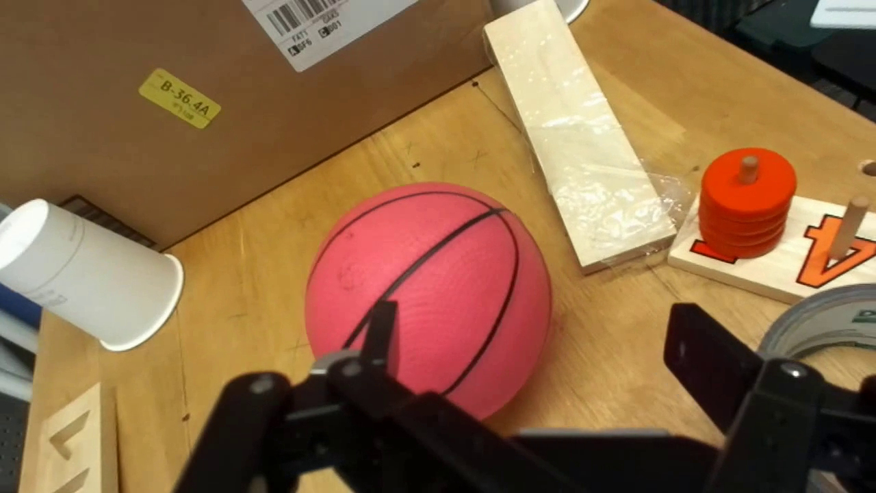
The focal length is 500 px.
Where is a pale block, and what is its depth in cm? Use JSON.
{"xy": [610, 204], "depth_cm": 28.5}
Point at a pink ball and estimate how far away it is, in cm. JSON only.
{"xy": [430, 248], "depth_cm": 19.1}
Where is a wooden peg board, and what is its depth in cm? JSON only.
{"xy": [795, 271], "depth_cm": 23.5}
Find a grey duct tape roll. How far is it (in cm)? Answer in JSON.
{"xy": [829, 320], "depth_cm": 20.2}
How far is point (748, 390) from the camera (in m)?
0.123
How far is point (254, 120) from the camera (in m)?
0.383
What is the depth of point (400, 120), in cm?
42.7
